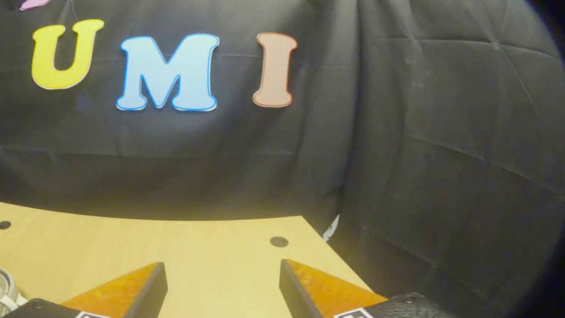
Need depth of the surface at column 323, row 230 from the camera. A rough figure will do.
1010 mm
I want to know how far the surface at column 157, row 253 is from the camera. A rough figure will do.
491 mm
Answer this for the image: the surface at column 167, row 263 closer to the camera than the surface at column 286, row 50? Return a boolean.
True
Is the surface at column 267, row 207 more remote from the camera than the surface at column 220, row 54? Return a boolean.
True
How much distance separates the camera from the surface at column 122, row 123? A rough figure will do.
667 mm
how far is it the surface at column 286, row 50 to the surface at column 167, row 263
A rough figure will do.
866 mm
